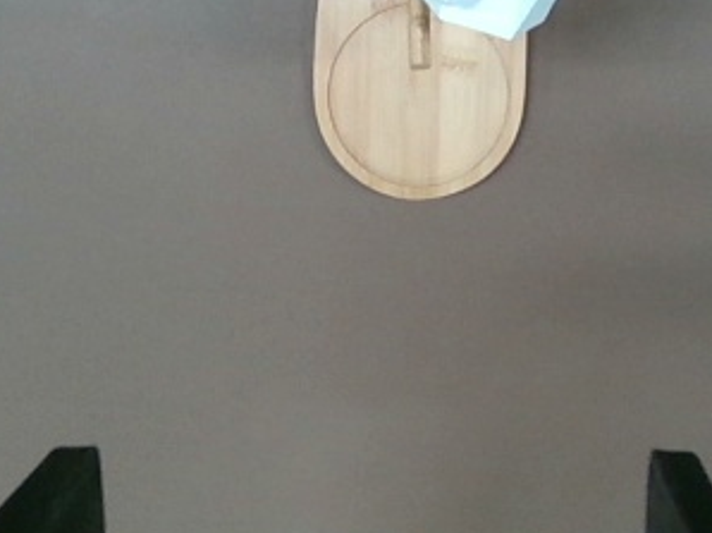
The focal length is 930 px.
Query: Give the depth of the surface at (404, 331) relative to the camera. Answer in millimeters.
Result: 647 mm
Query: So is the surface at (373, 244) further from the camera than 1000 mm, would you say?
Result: no
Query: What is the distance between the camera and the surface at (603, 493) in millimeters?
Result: 662 mm
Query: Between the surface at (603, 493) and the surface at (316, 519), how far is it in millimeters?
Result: 205 mm
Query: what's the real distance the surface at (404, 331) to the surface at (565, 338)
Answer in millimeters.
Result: 110 mm
